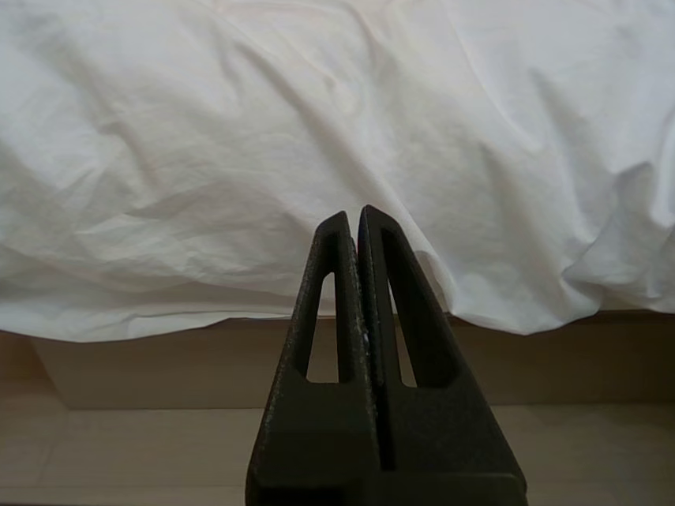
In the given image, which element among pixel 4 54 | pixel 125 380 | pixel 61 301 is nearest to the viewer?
pixel 4 54

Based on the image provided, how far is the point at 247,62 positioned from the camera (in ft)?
1.329

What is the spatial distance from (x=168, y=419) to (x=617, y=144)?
2.363 ft

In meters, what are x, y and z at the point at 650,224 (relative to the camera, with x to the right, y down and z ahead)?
(0.256, -0.023, 0.434)

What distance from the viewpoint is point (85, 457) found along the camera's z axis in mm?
756

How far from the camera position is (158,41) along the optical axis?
0.415 metres

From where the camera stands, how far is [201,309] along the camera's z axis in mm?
553

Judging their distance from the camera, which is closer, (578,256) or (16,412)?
(578,256)

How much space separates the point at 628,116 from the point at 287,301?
1.141 feet

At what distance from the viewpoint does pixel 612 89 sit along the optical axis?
0.424 meters

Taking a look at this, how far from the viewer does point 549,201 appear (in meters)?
0.418

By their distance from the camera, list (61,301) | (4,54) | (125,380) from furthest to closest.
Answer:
(125,380) → (61,301) → (4,54)

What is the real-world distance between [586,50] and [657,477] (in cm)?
65.0

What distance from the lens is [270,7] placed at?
17.98 inches

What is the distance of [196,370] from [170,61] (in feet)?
1.593

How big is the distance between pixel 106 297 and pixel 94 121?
202 millimetres

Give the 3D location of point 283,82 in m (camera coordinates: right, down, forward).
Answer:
(-0.042, -0.133, 0.399)

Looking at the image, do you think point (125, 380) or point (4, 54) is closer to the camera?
point (4, 54)

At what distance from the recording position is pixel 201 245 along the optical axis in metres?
0.460

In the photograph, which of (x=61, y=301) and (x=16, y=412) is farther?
(x=16, y=412)

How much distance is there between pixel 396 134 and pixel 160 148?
0.193m

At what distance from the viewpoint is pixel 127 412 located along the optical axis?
32.00 inches

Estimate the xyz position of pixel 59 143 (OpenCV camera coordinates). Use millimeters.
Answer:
(-235, -93, 421)
